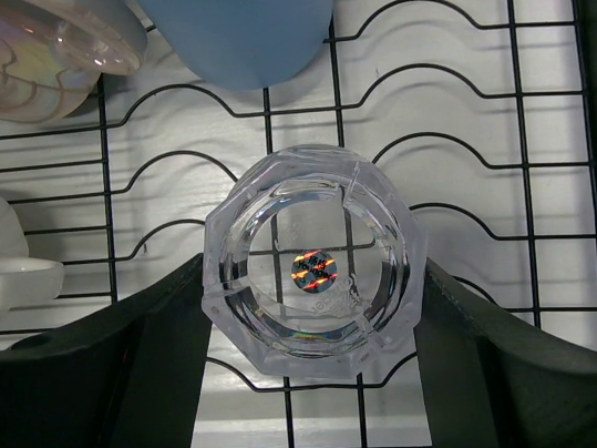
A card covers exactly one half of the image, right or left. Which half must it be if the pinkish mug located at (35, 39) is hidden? left
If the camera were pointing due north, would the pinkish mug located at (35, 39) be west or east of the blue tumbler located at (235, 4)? west
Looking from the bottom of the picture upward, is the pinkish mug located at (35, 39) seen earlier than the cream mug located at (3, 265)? no
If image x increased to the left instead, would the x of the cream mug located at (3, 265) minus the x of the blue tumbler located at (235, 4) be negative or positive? positive
